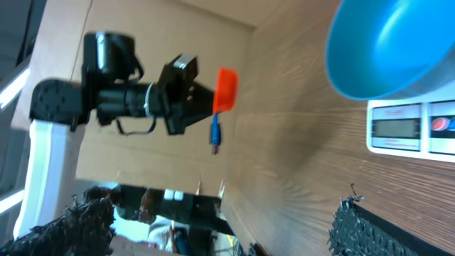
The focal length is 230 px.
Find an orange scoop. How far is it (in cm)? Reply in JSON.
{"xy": [228, 77], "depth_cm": 31.8}
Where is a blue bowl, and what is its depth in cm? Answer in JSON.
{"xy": [391, 52], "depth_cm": 29.1}
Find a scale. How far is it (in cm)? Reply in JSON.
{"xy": [409, 123], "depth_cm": 27.1}
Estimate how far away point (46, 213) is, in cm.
33.5
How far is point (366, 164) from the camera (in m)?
0.340
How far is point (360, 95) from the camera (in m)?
0.257
